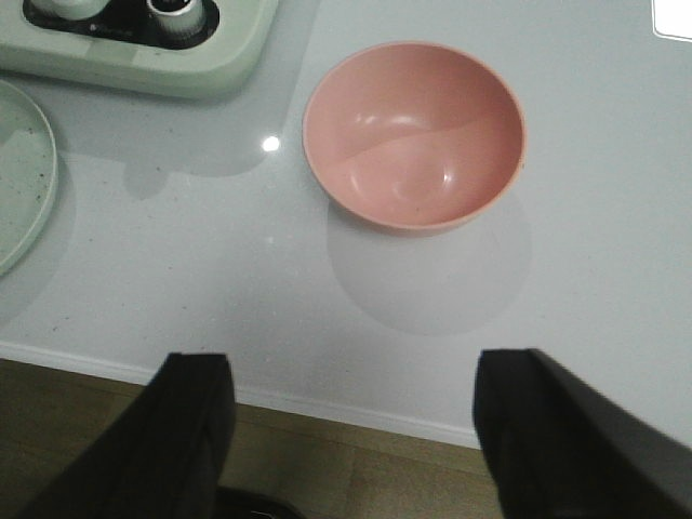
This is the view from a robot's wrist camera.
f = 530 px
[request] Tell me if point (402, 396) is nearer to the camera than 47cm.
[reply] Yes
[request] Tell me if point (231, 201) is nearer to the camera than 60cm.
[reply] Yes
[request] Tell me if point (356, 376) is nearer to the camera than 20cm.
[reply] No
